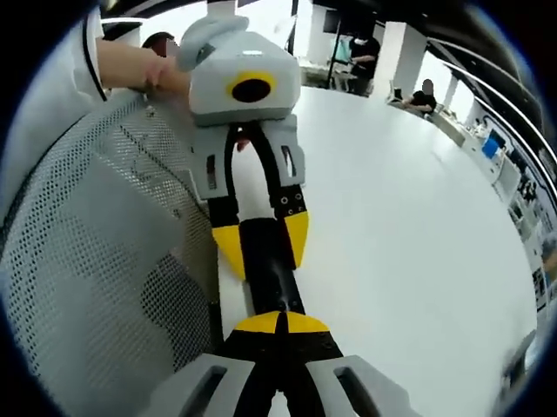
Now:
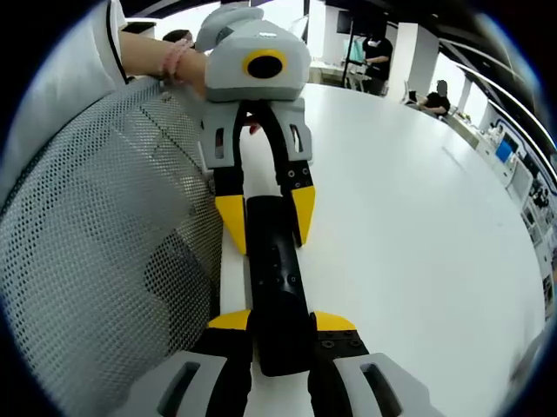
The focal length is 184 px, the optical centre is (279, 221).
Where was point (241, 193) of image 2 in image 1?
[237, 223]
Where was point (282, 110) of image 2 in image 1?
[273, 130]
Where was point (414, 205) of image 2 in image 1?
[404, 214]
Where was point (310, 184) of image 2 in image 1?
[303, 210]
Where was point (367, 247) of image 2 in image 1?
[360, 260]
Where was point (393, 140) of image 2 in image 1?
[381, 144]
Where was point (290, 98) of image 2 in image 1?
[281, 117]
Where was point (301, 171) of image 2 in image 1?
[294, 197]
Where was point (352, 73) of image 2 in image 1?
[337, 72]
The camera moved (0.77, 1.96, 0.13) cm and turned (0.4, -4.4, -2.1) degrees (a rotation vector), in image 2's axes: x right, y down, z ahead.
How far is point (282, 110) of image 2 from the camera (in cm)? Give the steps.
Same point in image 1: (273, 130)
Lens distortion: too large to triangulate
Depth by eye ≈ 13.1 cm
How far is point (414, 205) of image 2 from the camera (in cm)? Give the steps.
Same point in image 1: (404, 214)
Lens distortion: too large to triangulate
Depth by eye ≈ 19.8 cm
